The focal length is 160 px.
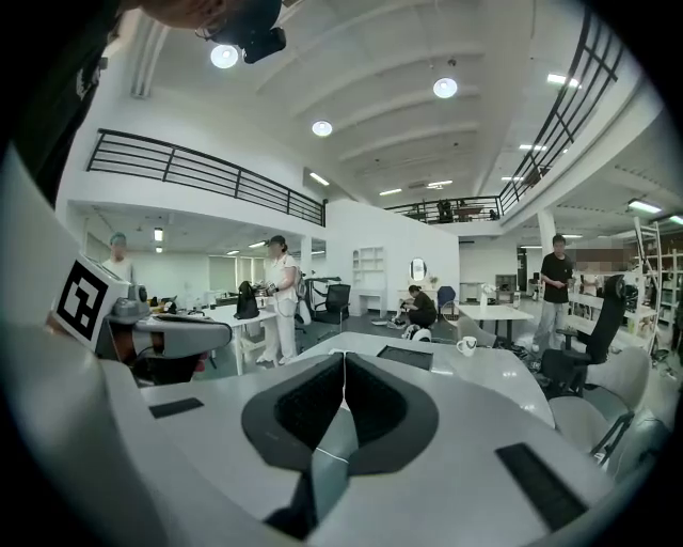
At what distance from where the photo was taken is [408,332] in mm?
2242

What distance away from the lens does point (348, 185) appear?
273.22 inches

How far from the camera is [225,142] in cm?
264.6

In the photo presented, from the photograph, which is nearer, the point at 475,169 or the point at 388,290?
the point at 388,290

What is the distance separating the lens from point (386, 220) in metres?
4.400

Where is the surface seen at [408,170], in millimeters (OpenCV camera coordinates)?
(3025, -4910, 6579)

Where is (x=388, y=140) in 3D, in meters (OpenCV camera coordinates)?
(1.704, -5.102, 5.003)

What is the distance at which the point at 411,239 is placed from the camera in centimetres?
410.7

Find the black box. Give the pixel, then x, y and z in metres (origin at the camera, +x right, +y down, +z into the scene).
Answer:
[406, 356], at (0.296, 0.397, 0.697)

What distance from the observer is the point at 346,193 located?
7.206 m

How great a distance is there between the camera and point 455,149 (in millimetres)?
4710

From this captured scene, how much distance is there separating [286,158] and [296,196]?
4.034 ft

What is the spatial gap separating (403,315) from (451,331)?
57.20 inches

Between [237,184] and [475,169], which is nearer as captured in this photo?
[237,184]

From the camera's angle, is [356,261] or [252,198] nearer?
[252,198]

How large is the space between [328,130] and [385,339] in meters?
5.040

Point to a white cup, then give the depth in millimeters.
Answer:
(467,347), 700 millimeters

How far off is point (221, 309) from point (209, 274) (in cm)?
630.6

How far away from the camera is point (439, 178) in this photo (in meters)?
6.796
